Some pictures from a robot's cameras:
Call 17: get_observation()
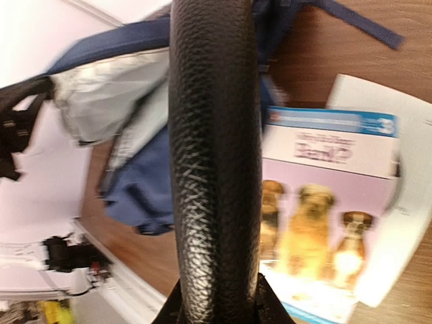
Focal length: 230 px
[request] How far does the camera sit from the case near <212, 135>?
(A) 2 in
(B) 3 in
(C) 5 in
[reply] (A)
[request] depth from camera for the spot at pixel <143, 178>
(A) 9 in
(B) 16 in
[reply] (A)
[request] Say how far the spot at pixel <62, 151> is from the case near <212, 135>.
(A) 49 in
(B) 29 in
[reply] (B)
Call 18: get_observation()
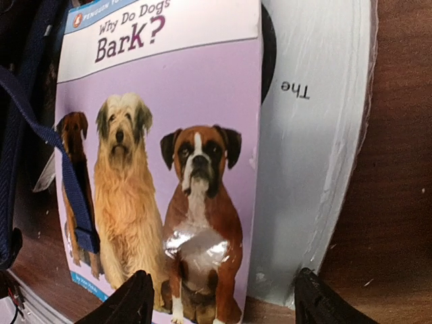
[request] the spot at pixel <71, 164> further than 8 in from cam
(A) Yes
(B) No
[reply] (B)
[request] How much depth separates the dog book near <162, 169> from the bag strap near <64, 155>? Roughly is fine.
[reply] 1 in
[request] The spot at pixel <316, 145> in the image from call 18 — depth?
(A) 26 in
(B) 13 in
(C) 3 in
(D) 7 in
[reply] (C)
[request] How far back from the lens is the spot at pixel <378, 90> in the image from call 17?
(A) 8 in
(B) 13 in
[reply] (A)
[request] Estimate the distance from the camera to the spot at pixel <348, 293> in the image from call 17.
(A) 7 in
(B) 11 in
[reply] (A)
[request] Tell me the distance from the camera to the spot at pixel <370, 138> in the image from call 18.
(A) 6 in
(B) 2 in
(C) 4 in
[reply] (C)
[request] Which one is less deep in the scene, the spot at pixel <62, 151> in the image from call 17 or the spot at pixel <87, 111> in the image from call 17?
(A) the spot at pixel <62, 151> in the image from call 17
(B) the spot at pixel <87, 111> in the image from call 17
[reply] (B)
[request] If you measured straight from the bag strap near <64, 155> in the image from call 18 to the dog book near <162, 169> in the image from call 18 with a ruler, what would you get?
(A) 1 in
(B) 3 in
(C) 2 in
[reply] (B)
